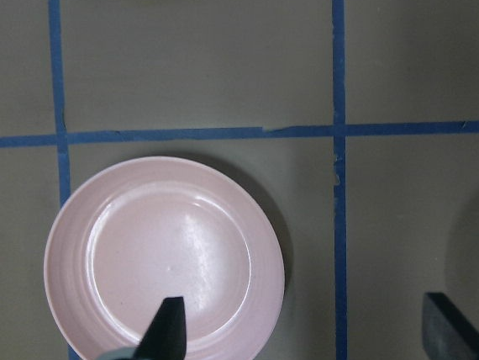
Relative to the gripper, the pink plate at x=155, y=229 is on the left.
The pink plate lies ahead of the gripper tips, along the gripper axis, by 173 mm.
